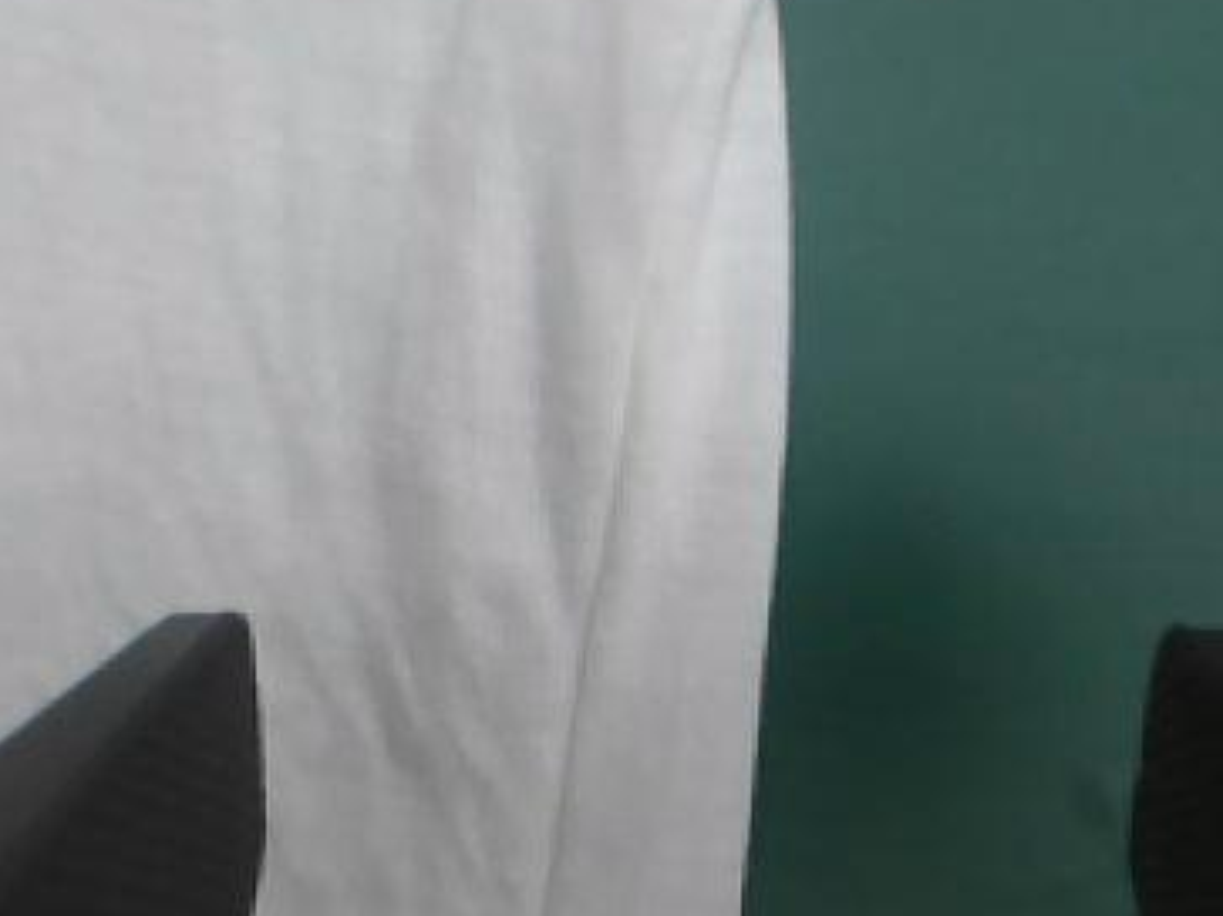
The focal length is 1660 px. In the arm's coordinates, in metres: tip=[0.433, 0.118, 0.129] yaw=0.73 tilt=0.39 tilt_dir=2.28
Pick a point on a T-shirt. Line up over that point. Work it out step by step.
T-shirt: pixel (197, 85)
Going straight down, the gripper lands at: (690, 635)
Gap right in the image ≈ -0.049 m
Gap up in the image ≈ 0.053 m
Image right, in the arm's axes = (cos(yaw), sin(yaw)) = (cos(0.73), sin(0.73)) = (0.745, 0.667)
Image up, in the arm's axes = (-sin(yaw), cos(yaw)) = (-0.667, 0.745)
Move = gap right × image right + gap up × image up = -0.049 × (0.745, 0.667) + 0.053 × (-0.667, 0.745) = (-0.072, 0.007) m
New position = tip + move = (0.433, 0.118) + (-0.072, 0.007) = (0.361, 0.125) m
Length of the move = √((-0.072)² + 0.007²) = 0.072 m
Lined up before moving (within 0.02 m)? 0.072 ≥ 0.02, so no
